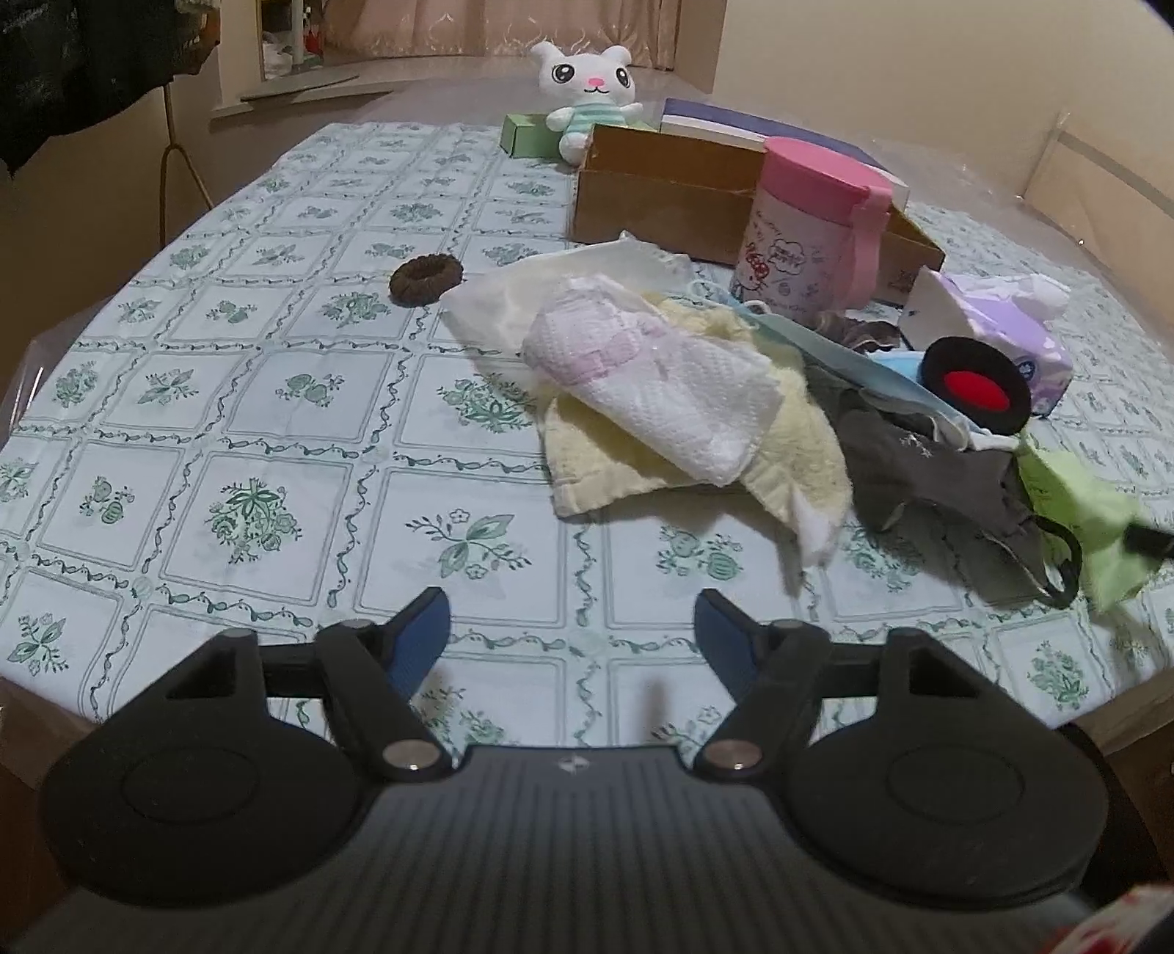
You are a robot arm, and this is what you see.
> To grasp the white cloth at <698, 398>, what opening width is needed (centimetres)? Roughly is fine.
about 5 cm
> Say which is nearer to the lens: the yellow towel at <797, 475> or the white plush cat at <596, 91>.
the yellow towel
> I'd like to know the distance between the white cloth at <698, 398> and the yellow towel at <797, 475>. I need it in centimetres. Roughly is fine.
about 6 cm
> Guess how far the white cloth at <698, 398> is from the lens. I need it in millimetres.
about 225 mm
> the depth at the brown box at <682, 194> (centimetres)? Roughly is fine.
about 39 cm
